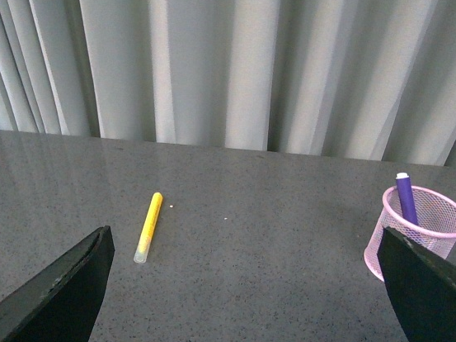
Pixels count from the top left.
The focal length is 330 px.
(1) Distance and direction, both horizontal and vertical, from the gripper's aim to the yellow marker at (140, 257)?
a: 9.9 centimetres to the right and 23.1 centimetres down
b: 9.9 centimetres to the left and 23.1 centimetres down
c: 9.9 centimetres to the right and 23.1 centimetres up
d: 9.9 centimetres to the left and 23.1 centimetres up
Solution: b
(2) Is the separation between the purple pen and the tool tip below 19 centimetres?
a: No
b: Yes
Solution: a
(3) Tell me the along-axis distance from the gripper's tips to the yellow marker.
a: 22.6 centimetres
b: 49.6 centimetres
Solution: a
